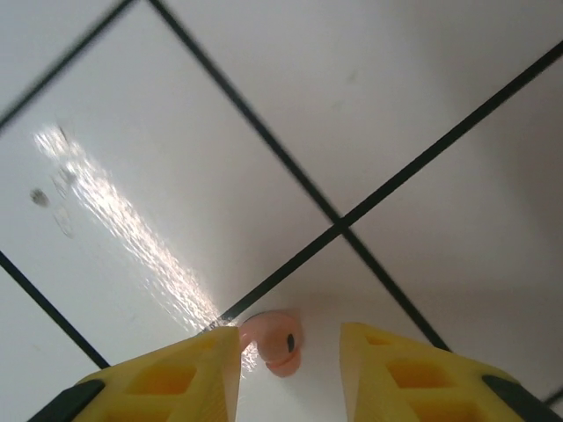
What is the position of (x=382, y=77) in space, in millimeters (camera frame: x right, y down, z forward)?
(32, -44, 111)

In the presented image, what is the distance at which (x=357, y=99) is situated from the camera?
112 mm

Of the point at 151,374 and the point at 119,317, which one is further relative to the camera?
the point at 119,317

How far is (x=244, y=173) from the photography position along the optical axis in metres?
0.116

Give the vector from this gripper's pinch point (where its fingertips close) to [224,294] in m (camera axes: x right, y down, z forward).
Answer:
(-0.022, -0.006, 0.030)

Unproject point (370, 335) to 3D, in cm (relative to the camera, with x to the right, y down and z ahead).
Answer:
(2.1, 2.8, 8.1)

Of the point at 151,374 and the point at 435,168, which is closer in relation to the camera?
the point at 151,374

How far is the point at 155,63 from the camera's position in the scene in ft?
0.367

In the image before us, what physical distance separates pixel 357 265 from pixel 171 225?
0.065 m

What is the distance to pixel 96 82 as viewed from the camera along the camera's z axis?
11.3 cm

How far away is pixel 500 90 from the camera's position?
11.0 centimetres

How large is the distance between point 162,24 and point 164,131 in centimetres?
3.4

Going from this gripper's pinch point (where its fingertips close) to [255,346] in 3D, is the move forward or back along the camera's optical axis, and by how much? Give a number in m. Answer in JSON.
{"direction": "forward", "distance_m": 0.032}

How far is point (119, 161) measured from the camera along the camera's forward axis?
117 mm

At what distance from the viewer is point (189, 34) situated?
0.361 feet

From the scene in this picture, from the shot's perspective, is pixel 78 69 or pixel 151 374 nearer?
pixel 151 374

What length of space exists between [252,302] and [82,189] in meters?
0.071

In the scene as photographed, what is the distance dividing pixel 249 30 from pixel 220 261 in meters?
0.076

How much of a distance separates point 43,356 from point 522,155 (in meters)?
0.184

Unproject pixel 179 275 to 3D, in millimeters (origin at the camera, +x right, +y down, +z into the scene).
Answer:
(-36, 21, 122)

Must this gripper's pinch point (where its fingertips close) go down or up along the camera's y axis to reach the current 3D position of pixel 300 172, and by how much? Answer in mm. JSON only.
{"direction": "up", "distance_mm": 48}

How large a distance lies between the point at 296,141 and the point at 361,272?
5.0cm

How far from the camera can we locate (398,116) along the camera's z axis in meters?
0.112

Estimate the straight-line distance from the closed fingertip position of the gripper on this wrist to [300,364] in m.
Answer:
0.039

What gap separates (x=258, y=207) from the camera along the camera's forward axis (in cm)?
11.8
